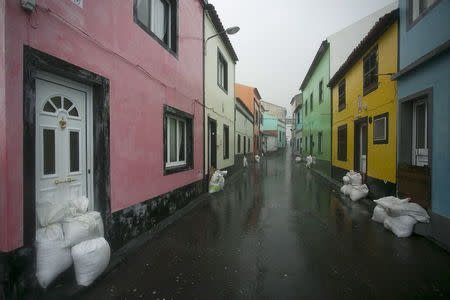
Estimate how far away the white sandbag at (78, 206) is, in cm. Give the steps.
Opposite edges: (79, 196), (79, 215)
Real size ≈ 22.7 cm
Size in pixels = 215 - 196 = 19 px
Focal length ≈ 250 px
Depth = focal length * real size / size in pixels = 250 * 22.7 / 19 = 298.7 cm
